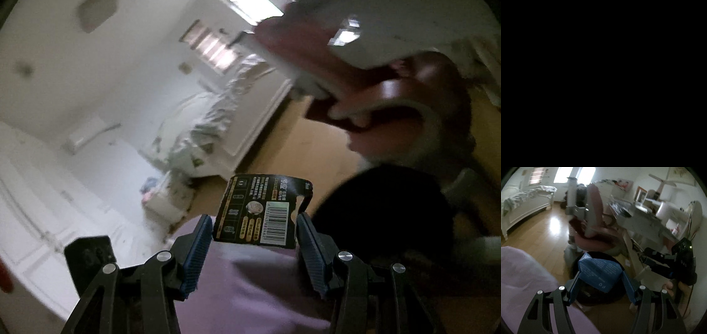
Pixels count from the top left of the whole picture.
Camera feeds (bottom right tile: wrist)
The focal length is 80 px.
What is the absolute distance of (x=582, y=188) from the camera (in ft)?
5.91

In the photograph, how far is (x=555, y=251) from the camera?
88.4cm

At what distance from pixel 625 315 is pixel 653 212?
1.16 metres

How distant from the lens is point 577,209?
464 millimetres

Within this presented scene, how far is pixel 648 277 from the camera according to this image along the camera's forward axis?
53.5 cm

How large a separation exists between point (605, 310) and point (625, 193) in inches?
105.53

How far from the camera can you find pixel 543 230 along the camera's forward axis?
1.06 meters

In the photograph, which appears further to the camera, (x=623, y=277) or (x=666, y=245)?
(x=666, y=245)

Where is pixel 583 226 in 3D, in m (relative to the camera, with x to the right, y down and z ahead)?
(-0.133, -0.188, 0.535)

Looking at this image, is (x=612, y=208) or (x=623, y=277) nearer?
(x=623, y=277)

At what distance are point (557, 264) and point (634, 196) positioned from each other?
139.4cm

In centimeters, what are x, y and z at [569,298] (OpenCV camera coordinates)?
(-3.1, 4.4, 6.3)

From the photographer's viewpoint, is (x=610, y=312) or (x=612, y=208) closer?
(x=612, y=208)

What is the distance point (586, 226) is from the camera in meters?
0.50

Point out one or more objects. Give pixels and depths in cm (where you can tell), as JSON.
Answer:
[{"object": "purple tablecloth", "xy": [520, 276]}, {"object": "cluttered white desk", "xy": [649, 218], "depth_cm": 24.3}, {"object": "pink desk chair", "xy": [593, 228], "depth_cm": 41.1}, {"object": "crumpled blue wrapper", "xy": [600, 271], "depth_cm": 10.2}, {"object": "round black bin", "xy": [617, 294]}, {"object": "white bed", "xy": [526, 203]}]

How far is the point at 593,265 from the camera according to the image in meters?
0.10

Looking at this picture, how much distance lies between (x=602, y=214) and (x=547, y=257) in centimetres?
79.3

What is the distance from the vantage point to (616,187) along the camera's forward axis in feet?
4.81
